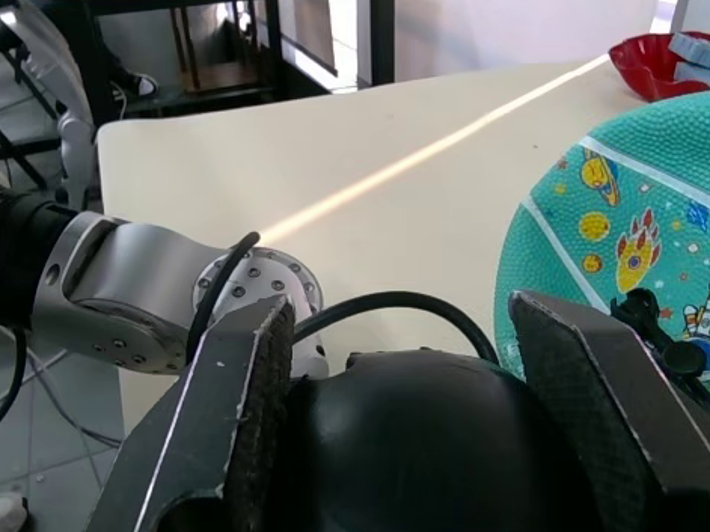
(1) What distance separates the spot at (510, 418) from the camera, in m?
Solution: Roughly 0.076 m.
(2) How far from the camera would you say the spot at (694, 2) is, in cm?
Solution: Roughly 86.7 cm.
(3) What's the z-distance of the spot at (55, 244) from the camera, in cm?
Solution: Roughly 25.3 cm.
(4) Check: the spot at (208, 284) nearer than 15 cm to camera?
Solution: Nope.
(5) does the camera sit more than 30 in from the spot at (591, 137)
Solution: Nope.
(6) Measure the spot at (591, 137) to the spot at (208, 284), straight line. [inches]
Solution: Roughly 7.3 in.
